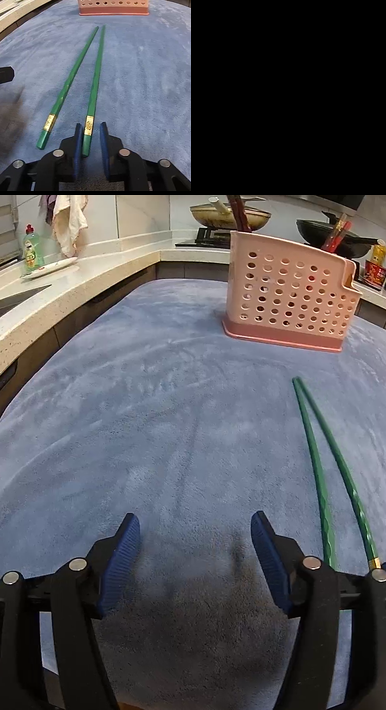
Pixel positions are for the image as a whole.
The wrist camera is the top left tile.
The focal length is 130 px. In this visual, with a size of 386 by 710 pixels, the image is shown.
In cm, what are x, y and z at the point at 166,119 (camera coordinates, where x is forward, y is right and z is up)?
(12.2, 7.4, -2.5)

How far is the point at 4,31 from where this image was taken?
0.352m

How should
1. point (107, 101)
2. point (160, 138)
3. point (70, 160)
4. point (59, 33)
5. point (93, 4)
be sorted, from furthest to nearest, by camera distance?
1. point (93, 4)
2. point (59, 33)
3. point (107, 101)
4. point (160, 138)
5. point (70, 160)

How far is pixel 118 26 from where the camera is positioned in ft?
0.804

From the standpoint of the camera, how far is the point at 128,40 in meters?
0.208

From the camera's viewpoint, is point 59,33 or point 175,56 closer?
point 175,56

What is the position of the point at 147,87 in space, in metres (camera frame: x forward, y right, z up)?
(0.148, 0.061, 0.009)

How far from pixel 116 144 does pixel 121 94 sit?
0.070m

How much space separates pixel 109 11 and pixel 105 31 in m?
0.105

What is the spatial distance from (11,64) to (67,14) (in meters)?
0.225

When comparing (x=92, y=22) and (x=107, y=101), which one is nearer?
(x=107, y=101)

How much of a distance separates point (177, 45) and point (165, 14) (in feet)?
0.569

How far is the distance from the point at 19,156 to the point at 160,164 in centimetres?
13.2

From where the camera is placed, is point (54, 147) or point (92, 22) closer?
point (54, 147)

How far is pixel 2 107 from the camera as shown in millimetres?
156

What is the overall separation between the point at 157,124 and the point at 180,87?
63 mm

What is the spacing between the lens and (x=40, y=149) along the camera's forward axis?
0.117 meters

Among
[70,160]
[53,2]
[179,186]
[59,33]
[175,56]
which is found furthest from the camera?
[53,2]

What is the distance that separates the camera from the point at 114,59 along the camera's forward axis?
0.182 meters

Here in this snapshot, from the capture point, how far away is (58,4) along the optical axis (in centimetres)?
43.9

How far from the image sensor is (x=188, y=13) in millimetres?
303

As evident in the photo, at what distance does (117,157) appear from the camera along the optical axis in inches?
2.98

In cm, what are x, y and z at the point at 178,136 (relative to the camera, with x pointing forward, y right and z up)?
(10.9, 8.3, -4.1)
